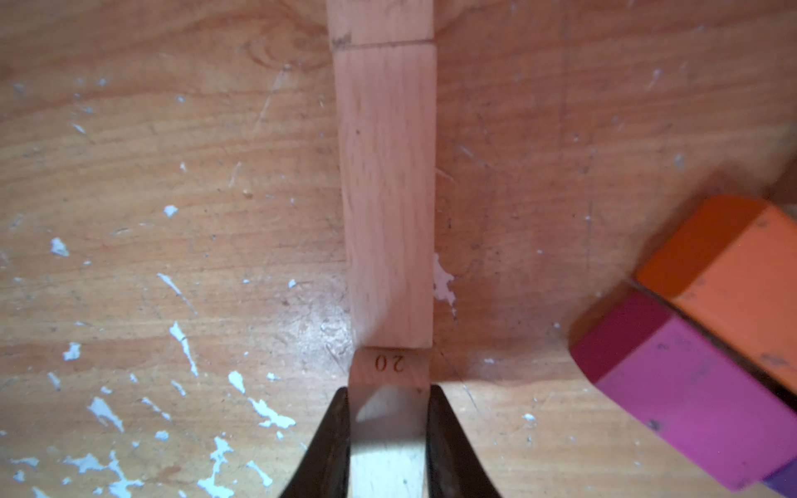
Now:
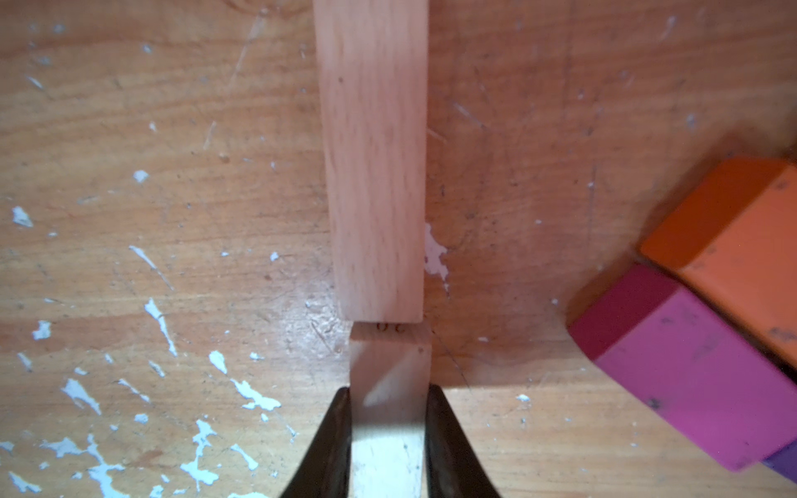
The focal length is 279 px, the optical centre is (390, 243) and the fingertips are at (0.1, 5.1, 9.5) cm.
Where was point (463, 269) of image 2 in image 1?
[470, 295]
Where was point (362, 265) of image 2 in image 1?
[376, 295]
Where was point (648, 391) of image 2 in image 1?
[648, 413]
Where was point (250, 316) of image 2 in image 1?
[268, 338]
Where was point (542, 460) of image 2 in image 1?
[548, 478]
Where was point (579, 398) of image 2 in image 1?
[583, 418]
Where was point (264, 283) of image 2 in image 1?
[282, 308]
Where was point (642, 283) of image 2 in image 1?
[638, 310]
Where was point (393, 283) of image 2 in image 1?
[405, 312]
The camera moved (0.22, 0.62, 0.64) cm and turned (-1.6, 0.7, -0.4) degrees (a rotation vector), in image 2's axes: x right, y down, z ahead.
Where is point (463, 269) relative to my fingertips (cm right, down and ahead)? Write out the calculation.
Same point in image 1: (470, 295)
Lens distortion: small, but non-square pixels can throw off triangulation
Estimated depth ≈ 8.8 cm
Right of the camera = (x − centre x) × depth / focal length = (463 − 390) × 8.8 / 279 = 2.3 cm
Down from the camera = (y − centre y) × depth / focal length = (269 − 243) × 8.8 / 279 = 0.8 cm
From the fingertips = (right, down, depth) − fingertips = (2.3, 0.8, 8.8) − (0.1, 5.1, 9.5) = (2.2, -4.3, -0.7) cm
Is that point where the fingertips would close? no
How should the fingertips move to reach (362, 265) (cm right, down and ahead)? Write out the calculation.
Same point in image 1: (376, 295)
Lens distortion: small, but non-square pixels can throw off triangulation
Estimated depth ≈ 7.5 cm
Right of the camera = (x − centre x) × depth / focal length = (362 − 390) × 7.5 / 279 = -0.8 cm
Down from the camera = (y − centre y) × depth / focal length = (265 − 243) × 7.5 / 279 = 0.6 cm
From the fingertips = (right, down, depth) − fingertips = (-0.8, 0.6, 7.5) − (0.1, 5.1, 9.5) = (-0.9, -4.5, -2.0) cm
Is that point where the fingertips would close? no
